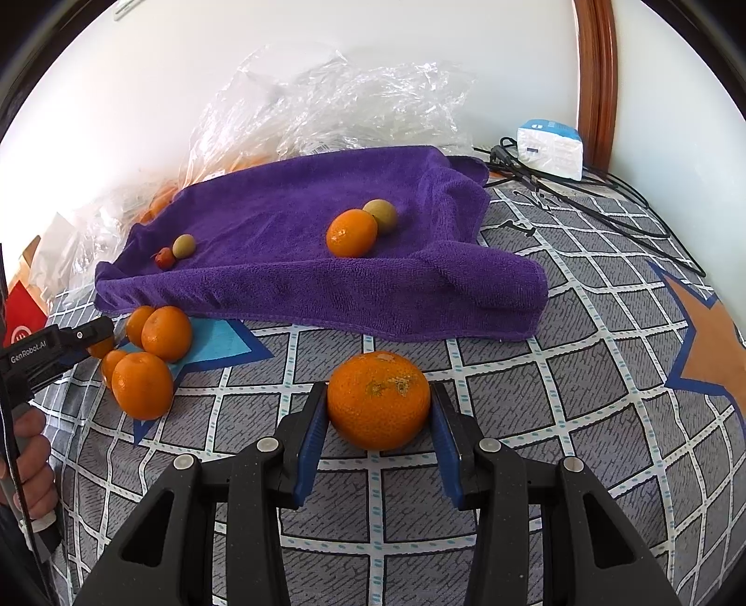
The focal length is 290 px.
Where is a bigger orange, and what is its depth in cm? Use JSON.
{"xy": [167, 329], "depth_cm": 14.5}
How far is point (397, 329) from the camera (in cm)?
14.5
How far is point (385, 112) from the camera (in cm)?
31.1
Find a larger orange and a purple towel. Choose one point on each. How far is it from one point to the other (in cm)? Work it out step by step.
Larger orange: pixel (376, 394), depth ≈ 9.8 cm
Purple towel: pixel (472, 289), depth ≈ 12.6 cm
Difference in the image plane ≈ 5.9 cm
Depth difference = 12.6 - 9.8 = 2.8 cm
Straight-line distance = sqrt(difference in the image plane^2 + depth difference^2) = sqrt(5.9^2 + 2.8^2) = 6.5 cm
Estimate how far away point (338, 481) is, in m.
0.104
